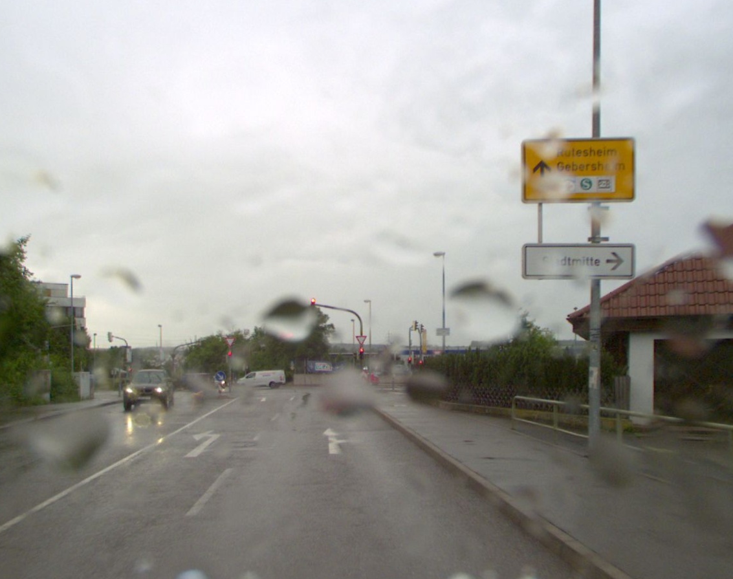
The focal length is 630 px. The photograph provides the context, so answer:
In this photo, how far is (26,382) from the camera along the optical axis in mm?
26743

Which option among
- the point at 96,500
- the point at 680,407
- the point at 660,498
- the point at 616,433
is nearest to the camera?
the point at 660,498

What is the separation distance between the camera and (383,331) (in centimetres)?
4190

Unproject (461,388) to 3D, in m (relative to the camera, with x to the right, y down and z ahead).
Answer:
(2.81, 3.00, 19.10)

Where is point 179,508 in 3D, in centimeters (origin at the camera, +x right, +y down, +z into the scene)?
(-206, 237, 650)

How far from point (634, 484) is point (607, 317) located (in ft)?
30.6

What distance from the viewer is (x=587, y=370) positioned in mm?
14945

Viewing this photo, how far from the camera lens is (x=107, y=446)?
40.1ft

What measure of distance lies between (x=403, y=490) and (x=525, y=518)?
2.01 metres

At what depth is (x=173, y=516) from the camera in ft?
20.6

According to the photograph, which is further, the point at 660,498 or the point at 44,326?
the point at 44,326

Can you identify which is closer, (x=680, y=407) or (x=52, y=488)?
(x=52, y=488)

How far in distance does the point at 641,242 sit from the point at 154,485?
7.43m

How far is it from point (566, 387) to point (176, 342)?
81.5 ft

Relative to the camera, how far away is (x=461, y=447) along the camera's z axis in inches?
418

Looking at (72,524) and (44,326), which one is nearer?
(72,524)

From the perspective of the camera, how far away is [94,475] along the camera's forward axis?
8.54m

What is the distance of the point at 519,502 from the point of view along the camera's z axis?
20.6 feet

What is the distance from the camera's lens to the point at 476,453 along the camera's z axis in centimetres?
944

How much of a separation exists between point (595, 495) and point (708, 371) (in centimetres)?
1079

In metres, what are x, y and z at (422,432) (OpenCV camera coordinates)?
(1.11, 2.96, 12.94)

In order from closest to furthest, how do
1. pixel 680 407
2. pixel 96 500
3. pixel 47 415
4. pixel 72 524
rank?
pixel 72 524 < pixel 96 500 < pixel 680 407 < pixel 47 415

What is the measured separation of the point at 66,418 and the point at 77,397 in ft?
46.6
